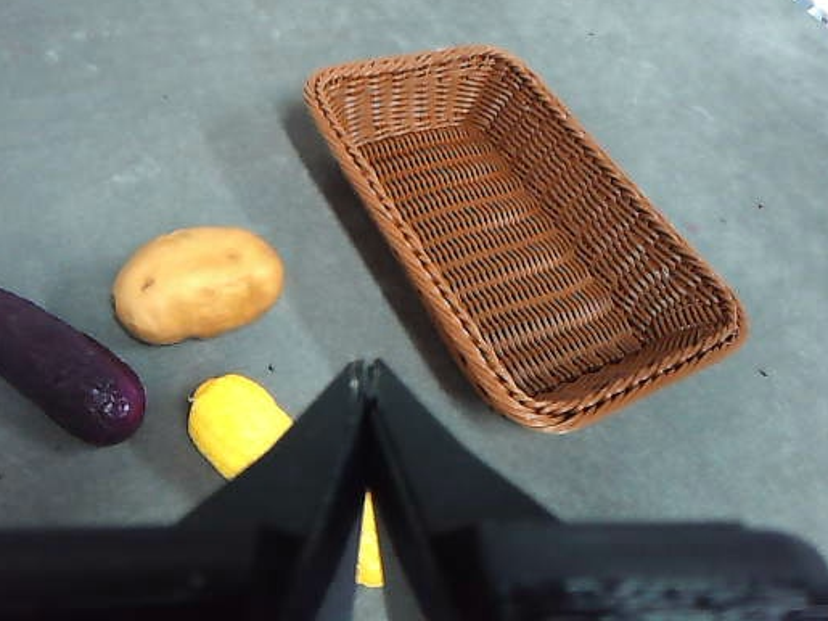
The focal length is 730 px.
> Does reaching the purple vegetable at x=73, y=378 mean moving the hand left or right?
Left.
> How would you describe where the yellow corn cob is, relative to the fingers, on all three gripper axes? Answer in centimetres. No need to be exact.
6 centimeters to the left, then 14 centimeters down, then 19 centimeters forward.
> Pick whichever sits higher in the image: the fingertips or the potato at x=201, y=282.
The potato at x=201, y=282.
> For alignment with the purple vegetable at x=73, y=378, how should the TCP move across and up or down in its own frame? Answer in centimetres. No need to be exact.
14 centimeters to the left, then 12 centimeters down.
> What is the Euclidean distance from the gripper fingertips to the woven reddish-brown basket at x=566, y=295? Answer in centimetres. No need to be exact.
40 centimeters.
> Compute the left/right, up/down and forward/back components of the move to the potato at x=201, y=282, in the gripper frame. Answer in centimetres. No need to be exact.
9 centimeters to the left, then 9 centimeters down, then 25 centimeters forward.
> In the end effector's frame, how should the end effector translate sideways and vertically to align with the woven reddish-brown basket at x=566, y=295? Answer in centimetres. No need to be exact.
14 centimeters to the right, then 15 centimeters down.
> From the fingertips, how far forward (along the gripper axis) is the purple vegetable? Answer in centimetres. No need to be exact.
20 centimeters.
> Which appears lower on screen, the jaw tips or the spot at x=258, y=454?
The spot at x=258, y=454.
